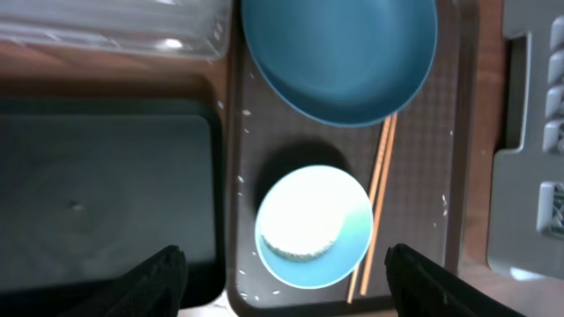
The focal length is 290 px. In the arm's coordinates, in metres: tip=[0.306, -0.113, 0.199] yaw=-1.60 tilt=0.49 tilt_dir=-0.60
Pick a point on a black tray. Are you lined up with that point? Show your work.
Black tray: at (128, 150)
Where the gripper would land: (226, 183)
Gap right in the image ≈ -0.091 m
Gap up in the image ≈ 0.033 m
Image right, in the arm's axes = (cos(yaw), sin(yaw)) = (cos(-1.60), sin(-1.60)) = (-0.029, -1.000)
Image up, in the arm's axes = (-sin(yaw), cos(yaw)) = (1.000, -0.029)
Move = gap right × image right + gap up × image up = -0.091 × (-0.029, -1.000) + 0.033 × (1.000, -0.029) = (0.036, 0.090) m
Target = tip + move = (0.306, -0.113) + (0.036, 0.090) = (0.342, -0.023) m
Distance to move = √(0.036² + 0.090²) = 0.097 m
Lined up (within 0.02 m)? 0.097 ≥ 0.02, so no
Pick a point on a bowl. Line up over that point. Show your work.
Bowl: at (318, 186)
Where the gripper would land: (226, 183)
Gap right in the image ≈ 0.095 m
Gap up in the image ≈ -0.005 m
Image right, in the arm's axes = (cos(yaw), sin(yaw)) = (cos(-1.60), sin(-1.60)) = (-0.029, -1.000)
Image up, in the arm's axes = (-sin(yaw), cos(yaw)) = (1.000, -0.029)
Move = gap right × image right + gap up × image up = 0.095 × (-0.029, -1.000) + (-0.005) × (1.000, -0.029) = (-0.008, -0.095) m
Target = tip + move = (0.306, -0.113) + (-0.008, -0.095) = (0.298, -0.208) m
Distance to move = √((-0.008)² + (-0.095)²) = 0.095 m
Lined up to begin with (within 0.02 m)? 0.095 ≥ 0.02, so no
